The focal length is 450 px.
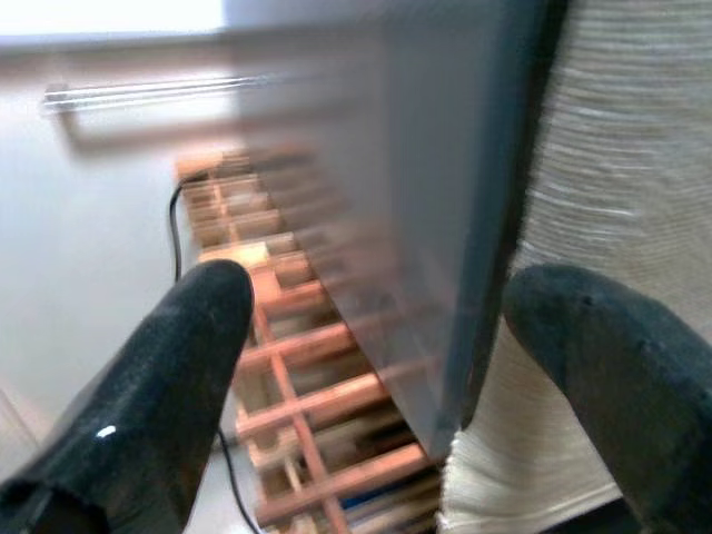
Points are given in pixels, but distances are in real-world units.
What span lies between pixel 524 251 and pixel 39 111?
1.658ft

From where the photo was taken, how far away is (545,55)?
9.3 cm

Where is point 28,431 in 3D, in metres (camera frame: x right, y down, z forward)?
(-0.471, 0.247, 0.651)

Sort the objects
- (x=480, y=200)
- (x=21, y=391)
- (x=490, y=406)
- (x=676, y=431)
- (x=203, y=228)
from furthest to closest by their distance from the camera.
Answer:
(x=21, y=391)
(x=203, y=228)
(x=490, y=406)
(x=480, y=200)
(x=676, y=431)

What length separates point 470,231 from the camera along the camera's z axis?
121mm

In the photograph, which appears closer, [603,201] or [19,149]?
[603,201]

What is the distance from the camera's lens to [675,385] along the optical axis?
6.1cm

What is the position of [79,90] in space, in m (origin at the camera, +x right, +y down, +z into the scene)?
(-0.273, -0.169, 0.447)

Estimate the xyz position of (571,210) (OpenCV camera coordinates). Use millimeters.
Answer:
(50, -11, 103)

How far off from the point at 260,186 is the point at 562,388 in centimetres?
41.1

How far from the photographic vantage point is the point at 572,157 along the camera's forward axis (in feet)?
0.338

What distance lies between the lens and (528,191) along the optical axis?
0.106m

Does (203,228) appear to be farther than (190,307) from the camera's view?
Yes

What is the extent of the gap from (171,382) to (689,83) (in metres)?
0.111

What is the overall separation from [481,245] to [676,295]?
5.3 centimetres

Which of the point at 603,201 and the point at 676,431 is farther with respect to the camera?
the point at 603,201

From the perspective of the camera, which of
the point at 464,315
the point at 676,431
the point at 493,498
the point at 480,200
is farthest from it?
the point at 493,498

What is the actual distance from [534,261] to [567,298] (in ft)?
0.115

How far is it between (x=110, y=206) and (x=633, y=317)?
0.560 metres

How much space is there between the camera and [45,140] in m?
0.460

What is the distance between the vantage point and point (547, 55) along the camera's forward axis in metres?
0.093

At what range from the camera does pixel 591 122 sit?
98 mm

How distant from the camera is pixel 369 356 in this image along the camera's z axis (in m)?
0.260
